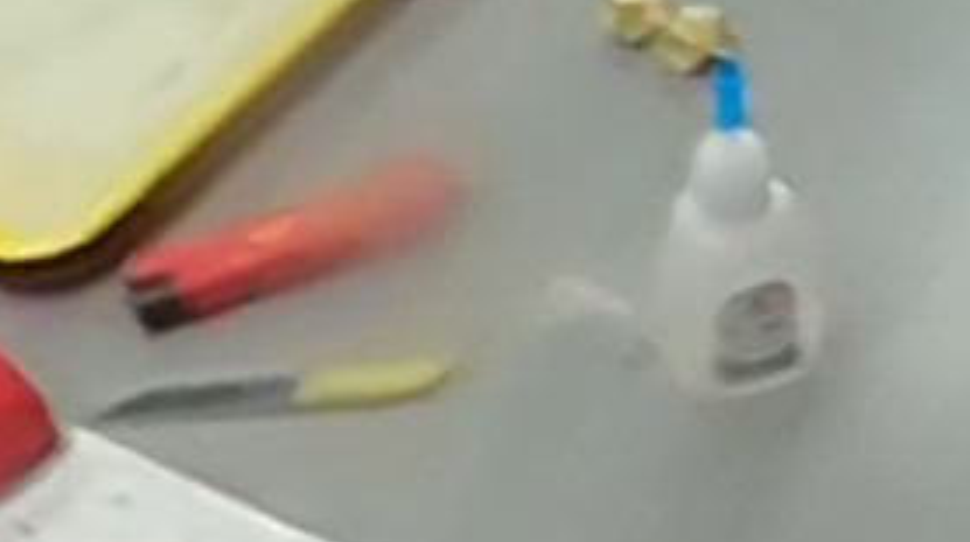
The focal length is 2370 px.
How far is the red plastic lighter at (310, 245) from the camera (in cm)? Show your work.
Edge pixels: (128, 300), (458, 190)
Real size ≈ 8.0 cm
Size in the image = √((458 - 128)² + (300 - 190)²) = 348 px
Depth = focal length × real size / size in the image = 2370 × 8.0 / 348 = 54.5 cm
